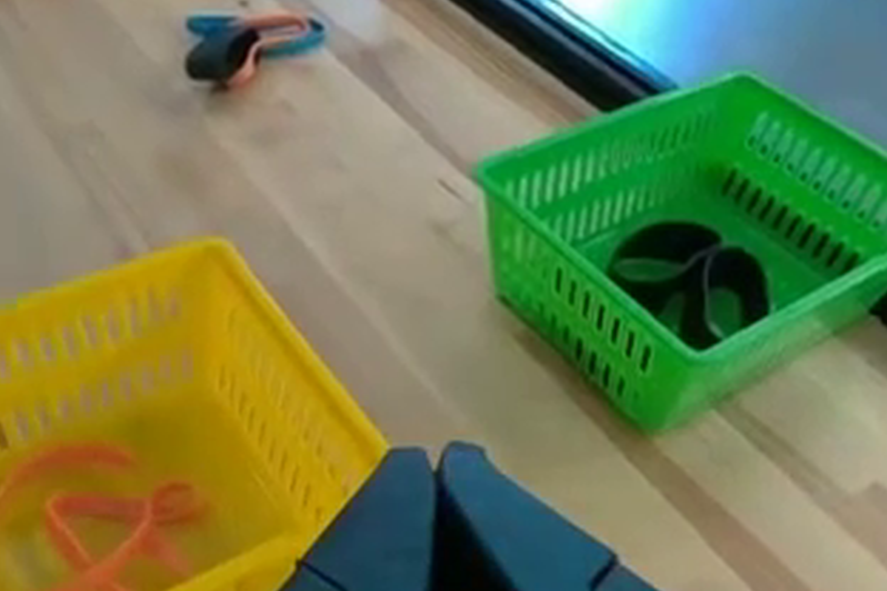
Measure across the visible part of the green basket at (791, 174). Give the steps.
Physical size: about 15.3 cm
Edge pixels: (524, 323), (861, 138)
Apparent size = sqrt((861 - 524)^2 + (323 - 138)^2) = 384 px
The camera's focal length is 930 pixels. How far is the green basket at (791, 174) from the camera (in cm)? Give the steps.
Distance from the camera = focal length * physical size / apparent size = 930 * 15.3 / 384 = 37.1 cm
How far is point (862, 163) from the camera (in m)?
0.358
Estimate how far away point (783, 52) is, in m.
2.334
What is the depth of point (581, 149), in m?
0.359
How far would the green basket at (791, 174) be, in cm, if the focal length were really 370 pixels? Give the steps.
Distance from the camera = focal length * physical size / apparent size = 370 * 15.3 / 384 = 14.7 cm
